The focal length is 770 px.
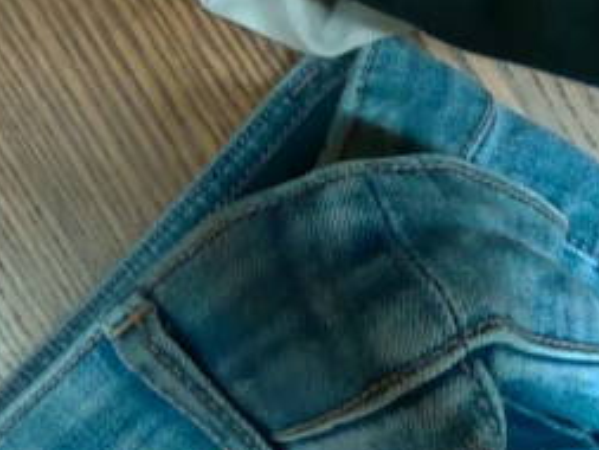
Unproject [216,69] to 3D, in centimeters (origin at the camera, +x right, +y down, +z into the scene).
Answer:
(-2.1, -3.9, 19.5)

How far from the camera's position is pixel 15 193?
194 mm

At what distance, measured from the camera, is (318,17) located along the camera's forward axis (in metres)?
0.17

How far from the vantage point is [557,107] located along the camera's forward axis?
0.20m

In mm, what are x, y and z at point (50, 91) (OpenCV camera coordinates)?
(-63, -34, 192)

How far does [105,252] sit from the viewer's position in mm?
197

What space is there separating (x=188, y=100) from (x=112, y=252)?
0.04 metres

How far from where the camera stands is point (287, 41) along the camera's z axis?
0.17 meters

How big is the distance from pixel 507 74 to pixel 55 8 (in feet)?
0.38

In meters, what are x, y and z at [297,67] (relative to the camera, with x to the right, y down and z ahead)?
(-0.001, -0.039, 0.194)

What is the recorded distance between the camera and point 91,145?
0.19 metres

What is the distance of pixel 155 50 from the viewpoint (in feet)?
0.63

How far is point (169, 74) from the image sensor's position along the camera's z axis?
194mm

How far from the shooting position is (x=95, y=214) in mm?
196

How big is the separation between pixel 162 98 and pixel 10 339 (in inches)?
2.96
